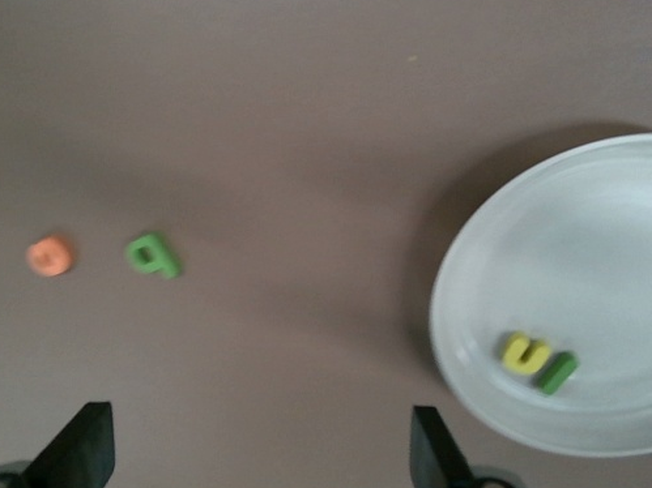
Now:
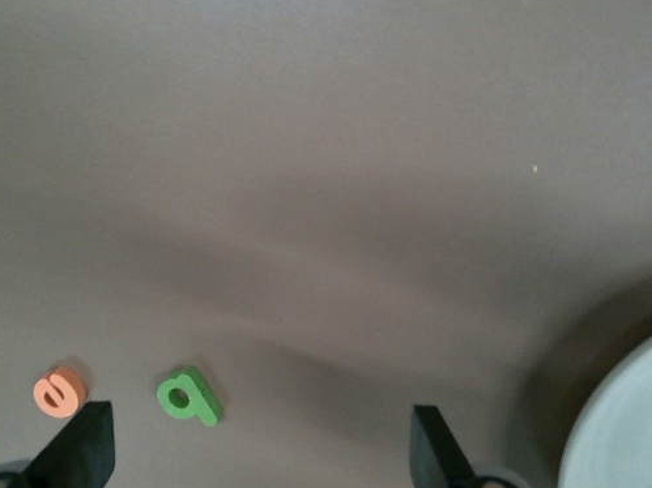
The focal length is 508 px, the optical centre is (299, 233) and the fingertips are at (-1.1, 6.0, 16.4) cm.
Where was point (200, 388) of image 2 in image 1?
[163, 247]
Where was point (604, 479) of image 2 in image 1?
[477, 314]
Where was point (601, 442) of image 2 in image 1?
[471, 284]
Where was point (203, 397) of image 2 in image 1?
[165, 254]
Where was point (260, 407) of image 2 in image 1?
[211, 262]
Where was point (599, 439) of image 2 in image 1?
[469, 279]
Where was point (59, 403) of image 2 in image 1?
[48, 264]
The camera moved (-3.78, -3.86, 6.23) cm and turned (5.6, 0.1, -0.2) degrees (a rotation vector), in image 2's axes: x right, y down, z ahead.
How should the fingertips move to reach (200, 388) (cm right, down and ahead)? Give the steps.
Same point in image 1: (163, 247)
Lens distortion: small
With the camera's turn undone = (163, 247) rotated by (-5.6, -0.1, 0.2) degrees = (161, 297)
Shift in y = 297 - 388 = -91 px
Pixels from centre = 297 - 233 = 64 px
Depth = (focal length * move down - pixels from centre * move ahead) / shift = (508 * (-3.86) - 64 * 6.23) / (-91) = (-1960.88 - 398.72) / (-91) = -2359.6 / (-91) = 25.9 cm
Right of the camera = (x - centre x) * depth / focal length = (200 - 299) * 25.9 / 508 = -5.0 cm
Down from the camera = (y - centre y) * depth / focal length = (388 - 233) * 25.9 / 508 = 7.9 cm
Offset = (right, down, depth) - fingertips = (-5.0, 7.9, 25.9) - (-1.1, 6.0, 16.4) = (-3.9, 1.9, 9.5) cm
Between the fingers? no
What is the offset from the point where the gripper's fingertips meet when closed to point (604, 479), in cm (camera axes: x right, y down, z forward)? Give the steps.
Same point in image 1: (477, 314)
Lens distortion: small
With the camera's turn undone = (477, 314) rotated by (-5.6, -0.1, 0.2) degrees = (479, 366)
Shift in x = 479 - 604 = -125 px
Pixels from centre = 479 - 299 = 180 px
Depth = (focal length * move right - pixels from centre * move ahead) / shift = (508 * (-3.78) - 180 * 6.23) / (-125) = (-1920.24 - 1121.4) / (-125) = -3041.64 / (-125) = 24.3 cm
Right of the camera ≈ 14.8 cm
Down from the camera ≈ 12.0 cm
Offset = (right, down, depth) - fingertips = (14.8, 12.0, 24.3) - (-1.1, 6.0, 16.4) = (15.9, 6.0, 7.9) cm
Between the fingers? no
